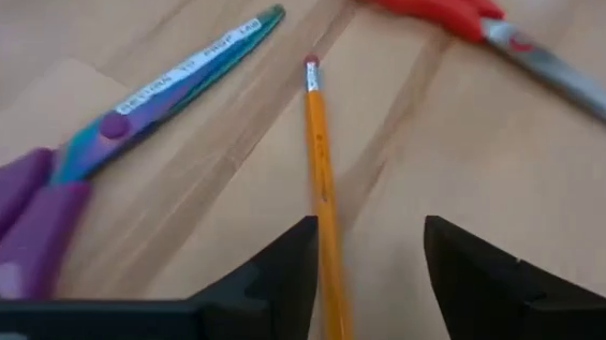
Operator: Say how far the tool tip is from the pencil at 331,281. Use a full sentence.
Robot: Measured from the fingertips, the pencil at 331,281 is 2.2cm away.
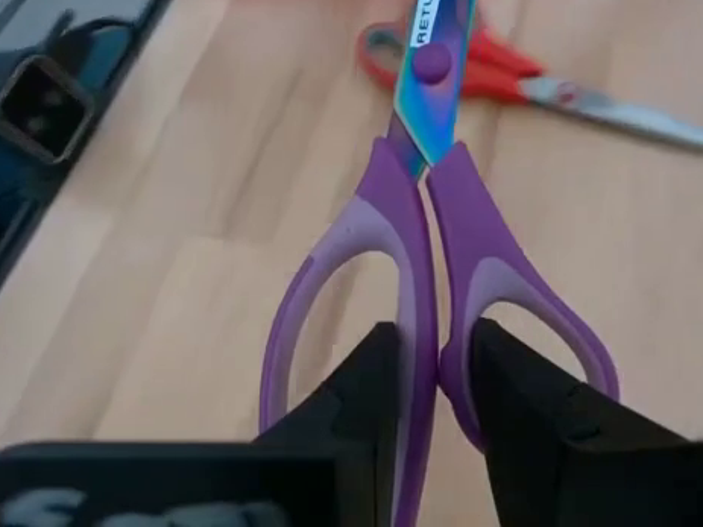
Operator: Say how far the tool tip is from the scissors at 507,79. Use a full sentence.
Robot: Measured from the fingertips, the scissors at 507,79 is 18.0cm away.
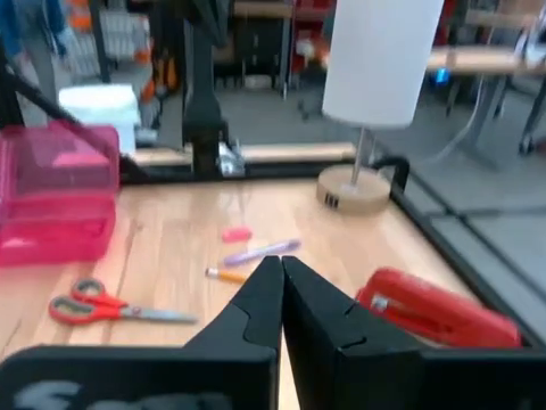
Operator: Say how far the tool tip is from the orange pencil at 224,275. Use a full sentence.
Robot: Measured from the fingertips, the orange pencil at 224,275 is 43.3cm away.
